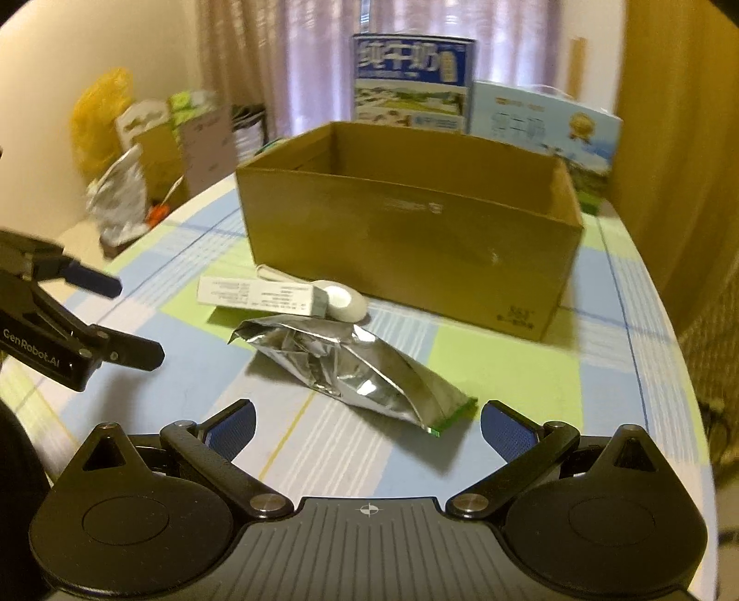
What's the straight distance from the spot at pixel [235, 161] over to the spot at pixel [226, 39]?
[1] 4.015m
[2] 1.831m
[3] 0.835m
[4] 0.381m
3

What distance separates the spot at pixel [413, 90] from the camera?
[1] 0.523m
[2] 0.293m
[3] 0.933m
[4] 0.164m
1

What's the camera depth reading for the spot at pixel [402, 297]?
[1] 0.597m
[2] 0.345m
[3] 1.034m
[4] 1.792m
2

Which object, the spot at pixel [235, 161] or the spot at pixel [602, 459], has more distance to the camera?
[1] the spot at pixel [235, 161]
[2] the spot at pixel [602, 459]
1

